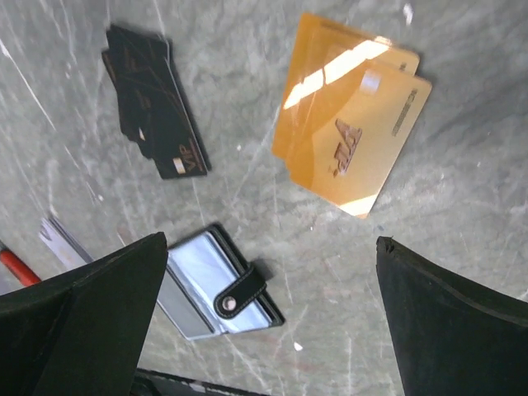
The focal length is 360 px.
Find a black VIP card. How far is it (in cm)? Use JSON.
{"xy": [153, 115], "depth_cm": 26.4}
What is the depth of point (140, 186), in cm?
32.2
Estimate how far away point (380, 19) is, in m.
0.166
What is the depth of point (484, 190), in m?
0.176
